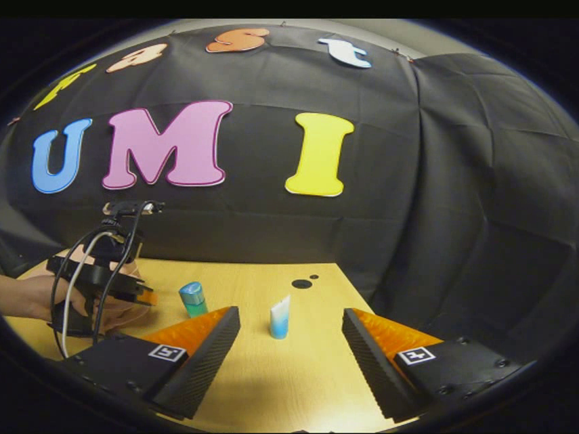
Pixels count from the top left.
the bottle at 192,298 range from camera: 26.6 cm.
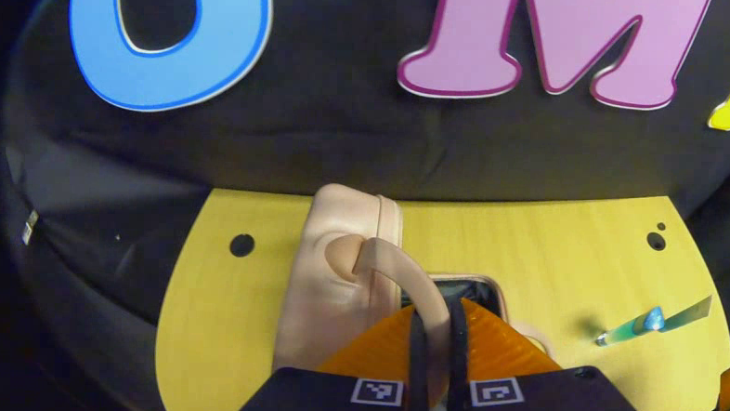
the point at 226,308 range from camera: 46.4 cm.
